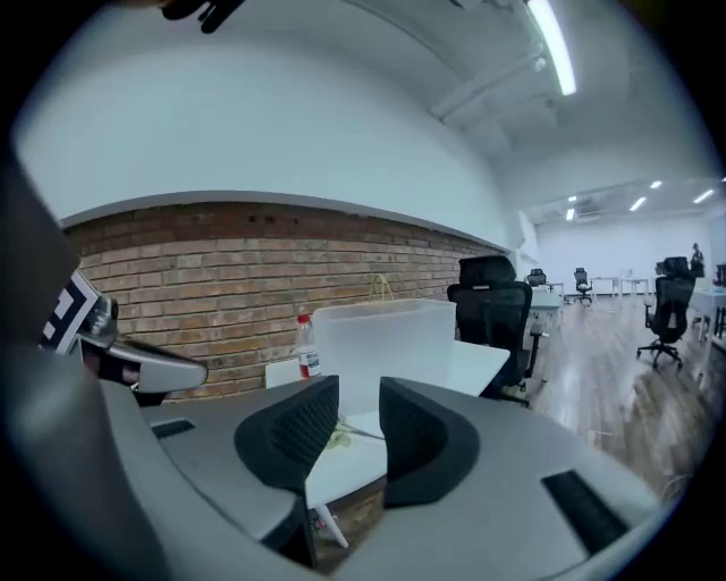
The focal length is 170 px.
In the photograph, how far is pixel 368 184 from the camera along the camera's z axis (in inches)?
29.39

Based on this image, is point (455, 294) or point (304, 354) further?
point (455, 294)

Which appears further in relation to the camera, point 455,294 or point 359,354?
point 455,294

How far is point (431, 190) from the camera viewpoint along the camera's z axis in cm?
100.1

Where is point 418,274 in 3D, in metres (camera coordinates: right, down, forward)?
(0.359, -0.102, 1.089)

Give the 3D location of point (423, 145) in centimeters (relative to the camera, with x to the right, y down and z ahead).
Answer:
(44.9, -107.1, 101.0)

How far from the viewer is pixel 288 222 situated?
69.1cm

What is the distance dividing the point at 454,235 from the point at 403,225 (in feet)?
1.848

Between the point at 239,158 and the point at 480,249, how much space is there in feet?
7.006

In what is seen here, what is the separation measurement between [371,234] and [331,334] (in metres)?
0.712

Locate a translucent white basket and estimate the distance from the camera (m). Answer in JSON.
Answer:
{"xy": [385, 340], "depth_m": 0.341}

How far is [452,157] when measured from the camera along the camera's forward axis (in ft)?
4.028

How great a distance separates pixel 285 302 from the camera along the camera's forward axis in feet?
2.219

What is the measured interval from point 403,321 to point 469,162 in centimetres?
210.7

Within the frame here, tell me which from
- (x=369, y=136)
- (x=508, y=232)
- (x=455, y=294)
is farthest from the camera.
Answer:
(x=508, y=232)

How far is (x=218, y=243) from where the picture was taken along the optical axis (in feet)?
1.785

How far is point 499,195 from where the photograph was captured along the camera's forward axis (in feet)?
6.287

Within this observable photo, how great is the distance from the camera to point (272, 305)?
649 millimetres

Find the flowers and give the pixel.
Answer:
[335, 436]
